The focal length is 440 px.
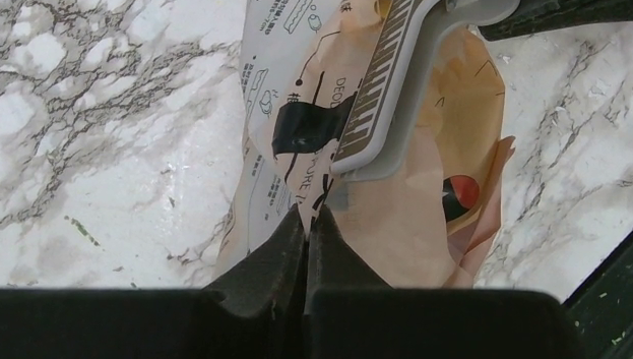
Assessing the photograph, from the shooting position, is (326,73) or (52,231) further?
(52,231)

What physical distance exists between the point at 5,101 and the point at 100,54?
0.210 ft

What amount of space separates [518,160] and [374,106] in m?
0.204

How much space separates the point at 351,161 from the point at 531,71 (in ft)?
0.710

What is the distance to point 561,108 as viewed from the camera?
28.2cm

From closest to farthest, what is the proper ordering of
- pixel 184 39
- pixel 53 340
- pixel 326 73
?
pixel 53 340, pixel 326 73, pixel 184 39

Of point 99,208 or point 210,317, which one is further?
point 99,208

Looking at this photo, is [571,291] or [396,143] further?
[571,291]

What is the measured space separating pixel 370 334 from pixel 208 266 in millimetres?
269

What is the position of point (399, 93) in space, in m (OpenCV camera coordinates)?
(0.023, -0.023, 0.117)

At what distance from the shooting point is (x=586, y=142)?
0.286 metres

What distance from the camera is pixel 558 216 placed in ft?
0.959

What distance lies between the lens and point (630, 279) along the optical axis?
30.1 centimetres

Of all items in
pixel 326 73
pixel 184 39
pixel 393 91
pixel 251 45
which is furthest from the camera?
pixel 184 39

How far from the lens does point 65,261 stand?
284mm

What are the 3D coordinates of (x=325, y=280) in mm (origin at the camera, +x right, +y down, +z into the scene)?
(2, 19, 84)

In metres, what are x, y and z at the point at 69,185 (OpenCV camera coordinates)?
(-0.153, 0.004, 0.277)

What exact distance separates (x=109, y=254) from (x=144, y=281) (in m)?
0.028

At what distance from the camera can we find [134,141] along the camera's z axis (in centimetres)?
27.5

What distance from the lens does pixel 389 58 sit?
4.83 inches

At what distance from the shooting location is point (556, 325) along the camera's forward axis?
33 mm

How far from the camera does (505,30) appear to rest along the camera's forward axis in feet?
0.425

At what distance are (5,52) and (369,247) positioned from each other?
0.251 metres
